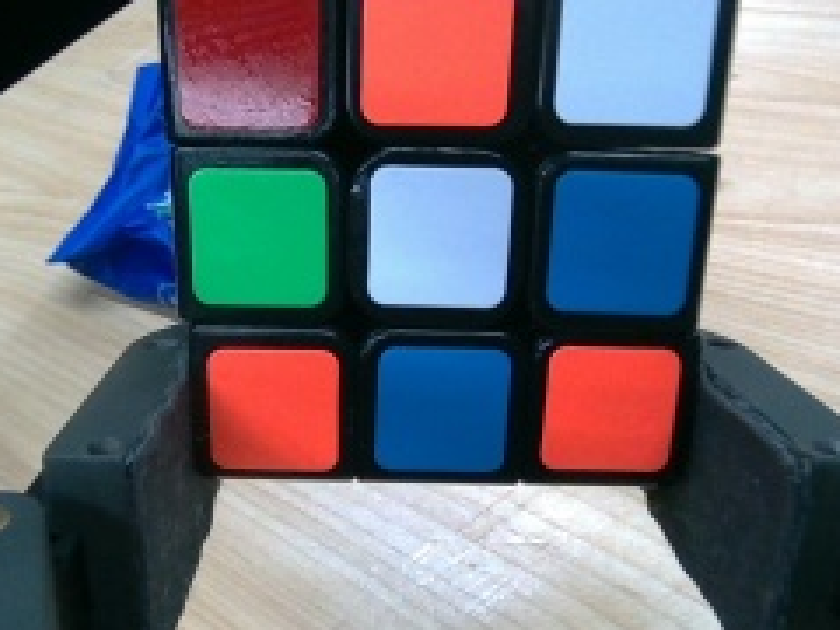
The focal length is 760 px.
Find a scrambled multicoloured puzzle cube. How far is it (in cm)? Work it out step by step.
Location: (442, 215)
Opposite edges: (176, 213), (708, 213)
Apparent span = 708 − 176 = 532 px
True span ≈ 5.6 cm
Depth = focal length × true span / apparent span = 760 × 5.6 / 532 = 8.0 cm
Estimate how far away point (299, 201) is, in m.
0.08
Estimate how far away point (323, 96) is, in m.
0.08
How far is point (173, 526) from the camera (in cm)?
7.9
